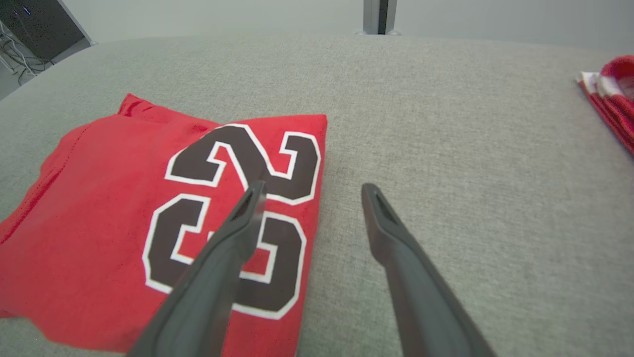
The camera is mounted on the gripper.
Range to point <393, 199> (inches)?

5.7 in

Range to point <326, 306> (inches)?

4.6 in

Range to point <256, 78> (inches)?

9.9 in

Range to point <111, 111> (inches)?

9.8 in

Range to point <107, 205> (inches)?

5.2 in

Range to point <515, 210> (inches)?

5.2 in

